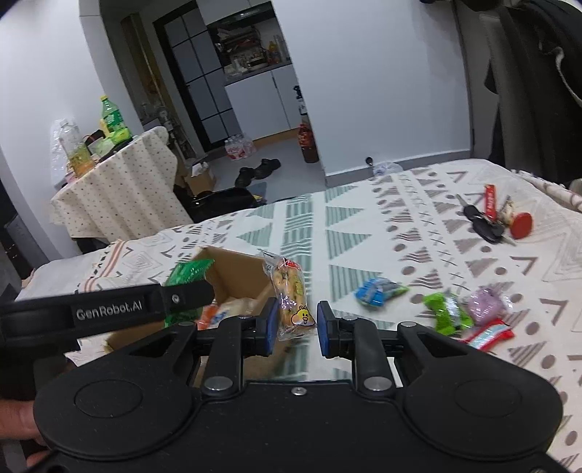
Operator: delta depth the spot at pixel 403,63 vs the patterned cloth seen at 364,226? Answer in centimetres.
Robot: Roughly 66 centimeters farther from the camera.
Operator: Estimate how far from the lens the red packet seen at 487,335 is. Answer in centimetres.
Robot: Around 22 centimeters.
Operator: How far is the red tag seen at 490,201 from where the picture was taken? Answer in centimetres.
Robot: That's 36 centimeters.
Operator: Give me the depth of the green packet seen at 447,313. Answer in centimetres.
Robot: I'd estimate 25 centimeters.
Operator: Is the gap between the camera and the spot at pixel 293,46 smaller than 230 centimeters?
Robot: Yes
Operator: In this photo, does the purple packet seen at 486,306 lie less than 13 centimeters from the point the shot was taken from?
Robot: No
